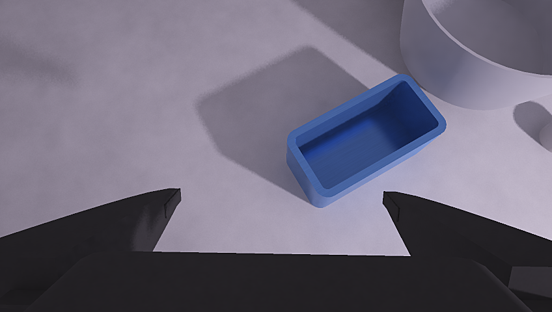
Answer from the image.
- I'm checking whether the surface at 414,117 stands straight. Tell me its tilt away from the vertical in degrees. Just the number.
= 0
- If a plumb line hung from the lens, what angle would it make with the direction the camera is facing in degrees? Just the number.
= 18
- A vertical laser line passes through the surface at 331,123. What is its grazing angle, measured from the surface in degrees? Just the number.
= 0
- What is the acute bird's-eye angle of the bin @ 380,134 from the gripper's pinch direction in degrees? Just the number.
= 30
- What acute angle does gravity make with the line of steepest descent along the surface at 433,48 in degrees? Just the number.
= 8
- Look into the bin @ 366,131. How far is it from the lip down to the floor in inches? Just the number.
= 1.8
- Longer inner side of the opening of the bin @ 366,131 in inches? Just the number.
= 4.2
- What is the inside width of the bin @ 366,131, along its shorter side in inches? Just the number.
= 1.9
